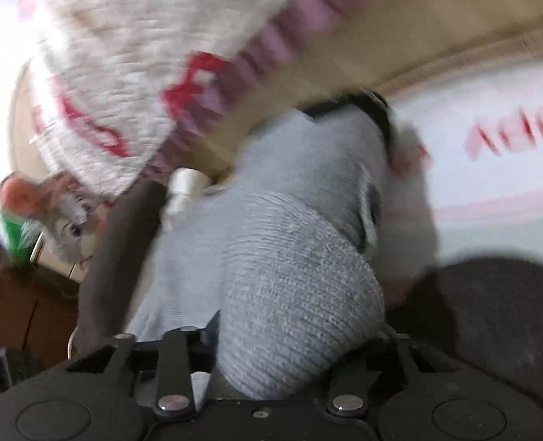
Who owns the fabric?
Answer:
The photo can't show who owns the fabric, so I can't tell.
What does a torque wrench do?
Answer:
It tightens a bolt or nut to a chosen amount of turning force.
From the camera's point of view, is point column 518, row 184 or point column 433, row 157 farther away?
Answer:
Point column 433, row 157, I'd say.
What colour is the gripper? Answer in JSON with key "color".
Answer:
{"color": "black"}
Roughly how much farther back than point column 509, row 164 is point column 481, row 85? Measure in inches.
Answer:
Point column 481, row 85 is farther by 1.6 in.
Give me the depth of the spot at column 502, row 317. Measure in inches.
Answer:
Roughly 3.7 in.
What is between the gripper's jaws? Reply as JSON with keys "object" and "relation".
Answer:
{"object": "bunched fabric", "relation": "between the gripper's jaws"}
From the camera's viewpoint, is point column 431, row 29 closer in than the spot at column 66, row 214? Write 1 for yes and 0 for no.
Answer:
1
